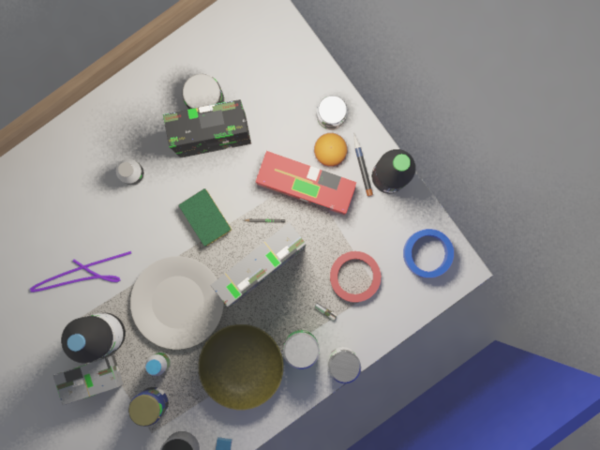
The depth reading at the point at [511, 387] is 251 cm.
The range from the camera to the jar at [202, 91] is 228 cm.
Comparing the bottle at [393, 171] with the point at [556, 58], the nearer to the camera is the bottle at [393, 171].
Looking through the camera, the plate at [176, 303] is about 237 cm away.
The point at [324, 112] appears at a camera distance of 230 cm.
